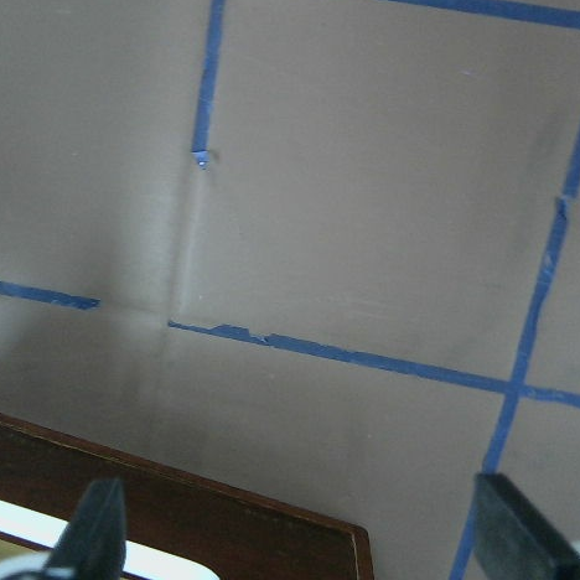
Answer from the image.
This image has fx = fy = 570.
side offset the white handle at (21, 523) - left: 12.6 cm
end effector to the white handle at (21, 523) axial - 11.6 cm
